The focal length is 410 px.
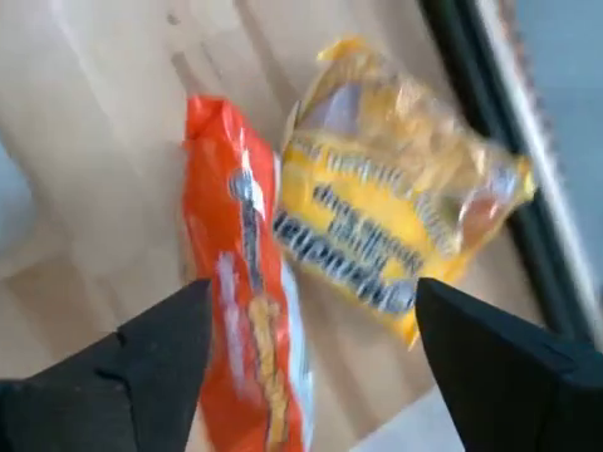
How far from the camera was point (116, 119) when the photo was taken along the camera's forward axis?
21.1 centimetres

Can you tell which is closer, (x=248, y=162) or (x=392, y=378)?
(x=248, y=162)

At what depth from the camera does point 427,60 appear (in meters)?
0.235

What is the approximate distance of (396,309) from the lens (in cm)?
22.1

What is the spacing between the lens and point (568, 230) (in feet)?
0.820

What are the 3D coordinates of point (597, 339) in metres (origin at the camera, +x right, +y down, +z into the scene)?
(0.182, 0.070, 0.256)

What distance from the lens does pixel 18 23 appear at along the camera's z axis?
197 millimetres

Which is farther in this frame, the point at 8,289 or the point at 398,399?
the point at 398,399

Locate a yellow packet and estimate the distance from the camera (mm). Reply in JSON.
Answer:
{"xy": [405, 256], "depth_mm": 211}

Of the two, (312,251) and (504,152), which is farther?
(504,152)

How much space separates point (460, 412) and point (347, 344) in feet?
0.543

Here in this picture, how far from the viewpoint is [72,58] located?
0.203 meters

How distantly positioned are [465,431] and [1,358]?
0.239m

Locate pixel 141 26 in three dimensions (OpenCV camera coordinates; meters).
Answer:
(-0.084, -0.104, 0.208)

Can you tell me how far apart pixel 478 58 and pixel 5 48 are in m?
0.249

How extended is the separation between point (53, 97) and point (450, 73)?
218 mm

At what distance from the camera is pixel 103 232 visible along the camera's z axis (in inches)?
8.51

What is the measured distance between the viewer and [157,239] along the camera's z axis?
22.2 centimetres
